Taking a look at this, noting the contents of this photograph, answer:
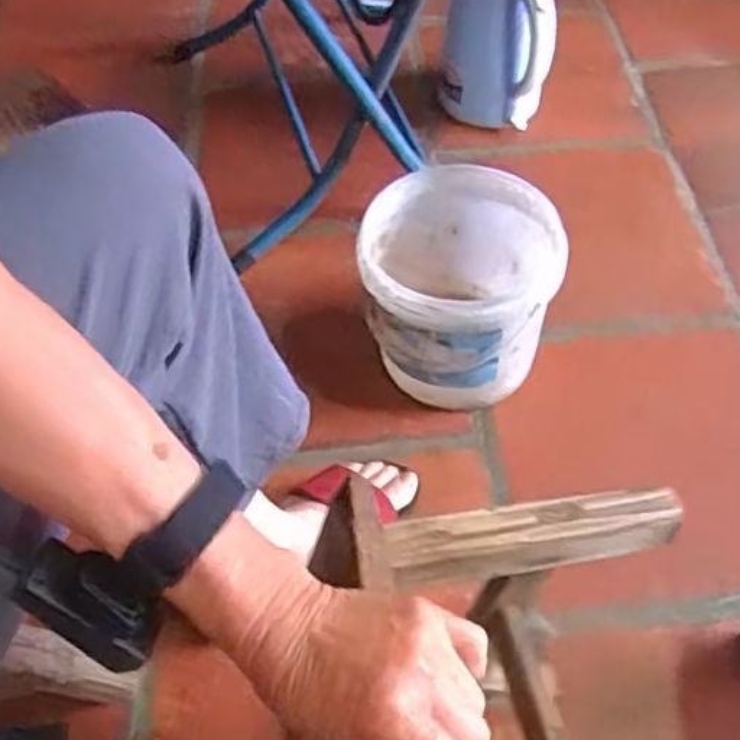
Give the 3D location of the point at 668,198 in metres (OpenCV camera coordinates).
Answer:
(0.406, -0.232, 1.060)

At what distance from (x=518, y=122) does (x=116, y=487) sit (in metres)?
0.97

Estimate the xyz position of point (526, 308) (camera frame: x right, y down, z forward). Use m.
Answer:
(0.154, -0.060, 0.772)

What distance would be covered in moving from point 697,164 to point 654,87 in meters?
0.20

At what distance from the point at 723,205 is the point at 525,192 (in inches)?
18.06

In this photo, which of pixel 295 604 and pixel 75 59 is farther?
pixel 75 59

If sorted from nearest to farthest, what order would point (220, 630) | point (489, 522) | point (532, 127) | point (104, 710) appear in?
point (220, 630)
point (489, 522)
point (104, 710)
point (532, 127)

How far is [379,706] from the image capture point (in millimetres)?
365

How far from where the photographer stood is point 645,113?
1221 mm

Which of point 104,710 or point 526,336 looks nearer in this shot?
point 104,710

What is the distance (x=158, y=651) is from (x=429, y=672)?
457mm

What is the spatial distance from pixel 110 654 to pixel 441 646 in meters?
0.16

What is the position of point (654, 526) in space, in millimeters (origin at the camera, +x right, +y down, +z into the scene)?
(198, 107, 550)

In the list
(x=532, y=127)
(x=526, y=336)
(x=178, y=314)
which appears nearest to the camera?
(x=178, y=314)

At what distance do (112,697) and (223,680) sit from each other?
0.09m

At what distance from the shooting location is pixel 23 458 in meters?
0.36

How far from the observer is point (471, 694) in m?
0.40

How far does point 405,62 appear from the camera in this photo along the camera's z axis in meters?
1.26

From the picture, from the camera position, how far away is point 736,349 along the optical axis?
964 mm

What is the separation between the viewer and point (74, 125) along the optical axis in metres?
0.45

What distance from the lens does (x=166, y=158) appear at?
0.47 m

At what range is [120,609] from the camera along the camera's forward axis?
0.39 meters

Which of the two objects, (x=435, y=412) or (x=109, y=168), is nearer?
(x=109, y=168)
